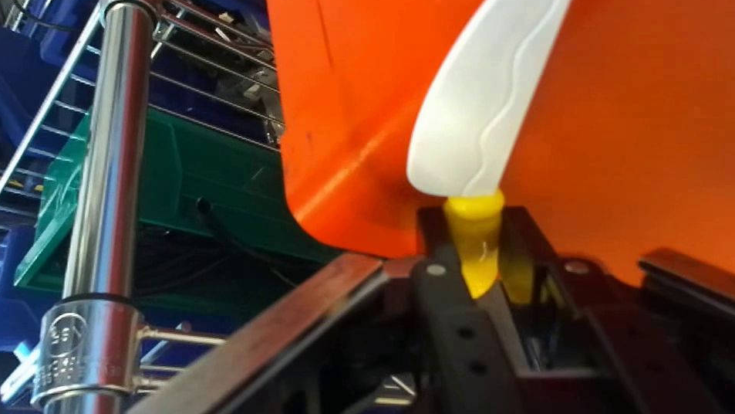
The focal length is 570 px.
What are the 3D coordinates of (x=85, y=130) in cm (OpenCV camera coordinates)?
(-19.5, -5.3, 39.6)

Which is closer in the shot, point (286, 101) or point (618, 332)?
point (618, 332)

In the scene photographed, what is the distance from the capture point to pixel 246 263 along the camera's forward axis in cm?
41.6

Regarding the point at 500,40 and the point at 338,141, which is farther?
the point at 338,141

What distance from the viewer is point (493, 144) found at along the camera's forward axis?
143 mm

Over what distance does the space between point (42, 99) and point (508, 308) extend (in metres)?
0.451

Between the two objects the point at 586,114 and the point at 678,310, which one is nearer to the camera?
the point at 678,310

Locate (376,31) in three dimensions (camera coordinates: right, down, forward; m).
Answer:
(0.003, -0.052, 0.165)

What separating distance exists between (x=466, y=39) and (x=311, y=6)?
94 millimetres

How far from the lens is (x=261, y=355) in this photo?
0.095 meters

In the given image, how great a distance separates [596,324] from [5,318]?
1.350ft

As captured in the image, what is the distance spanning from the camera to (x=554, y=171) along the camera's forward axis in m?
0.176

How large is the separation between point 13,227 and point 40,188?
45 millimetres

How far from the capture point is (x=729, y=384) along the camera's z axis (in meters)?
0.106

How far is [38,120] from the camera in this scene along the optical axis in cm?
38.4

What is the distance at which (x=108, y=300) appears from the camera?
214mm

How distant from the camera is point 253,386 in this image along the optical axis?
3.47 inches

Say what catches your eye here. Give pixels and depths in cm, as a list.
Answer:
- metal shelf post [110,163]: 25.6 cm
- white blade [499,78]: 13.0 cm
